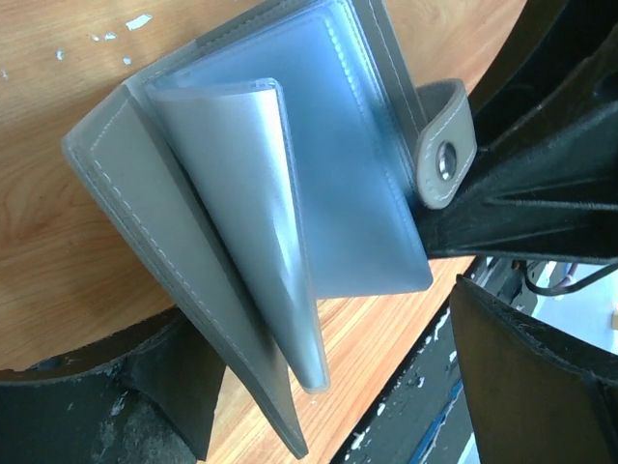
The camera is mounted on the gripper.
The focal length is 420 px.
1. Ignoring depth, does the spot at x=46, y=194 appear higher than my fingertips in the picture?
Yes.
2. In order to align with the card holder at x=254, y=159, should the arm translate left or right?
Left, as far as I can tell.
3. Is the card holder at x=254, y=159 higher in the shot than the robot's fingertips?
Yes.
